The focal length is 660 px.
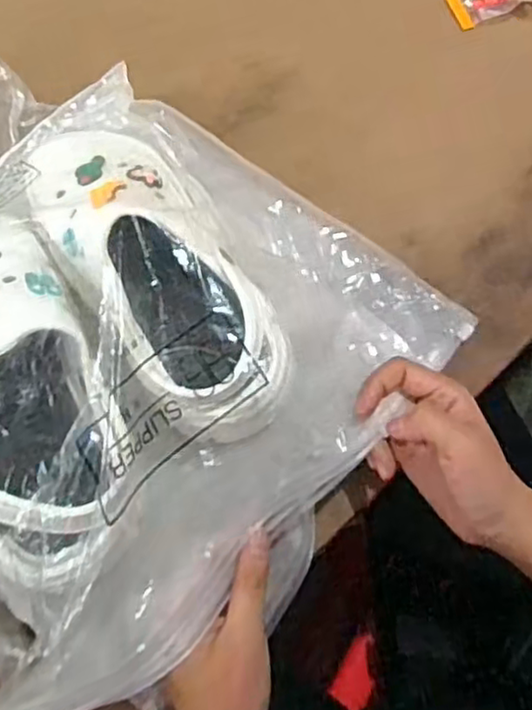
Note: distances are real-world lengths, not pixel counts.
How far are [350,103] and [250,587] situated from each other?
0.374 m

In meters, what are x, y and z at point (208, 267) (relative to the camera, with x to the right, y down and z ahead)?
(-0.035, -0.057, 0.405)

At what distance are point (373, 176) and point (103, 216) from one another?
9.34 inches

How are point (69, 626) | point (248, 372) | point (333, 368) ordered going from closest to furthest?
point (69, 626) < point (248, 372) < point (333, 368)

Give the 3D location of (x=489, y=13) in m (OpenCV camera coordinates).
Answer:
(0.208, -0.314, 0.541)

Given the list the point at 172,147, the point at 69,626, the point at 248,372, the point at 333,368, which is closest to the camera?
the point at 69,626

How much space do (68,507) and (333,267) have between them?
23.5cm

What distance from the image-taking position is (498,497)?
404 millimetres

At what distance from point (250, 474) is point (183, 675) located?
10.2cm

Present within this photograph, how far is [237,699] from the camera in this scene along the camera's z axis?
1.311ft

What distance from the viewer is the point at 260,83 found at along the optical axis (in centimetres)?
54.4

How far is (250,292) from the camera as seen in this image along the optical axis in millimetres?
417

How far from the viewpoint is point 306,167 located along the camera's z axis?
0.533m

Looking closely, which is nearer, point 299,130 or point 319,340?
point 319,340

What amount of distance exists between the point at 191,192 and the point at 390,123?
0.644 feet

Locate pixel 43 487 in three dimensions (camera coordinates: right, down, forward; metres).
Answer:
(-0.115, 0.060, 0.377)

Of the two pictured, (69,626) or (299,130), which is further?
(299,130)

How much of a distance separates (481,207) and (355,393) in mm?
193

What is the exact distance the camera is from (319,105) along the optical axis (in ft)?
1.779

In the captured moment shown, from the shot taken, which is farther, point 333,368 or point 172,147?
point 172,147

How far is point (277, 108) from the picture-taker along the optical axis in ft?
1.780

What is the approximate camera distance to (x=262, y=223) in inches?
19.57

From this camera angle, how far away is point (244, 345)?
397 millimetres
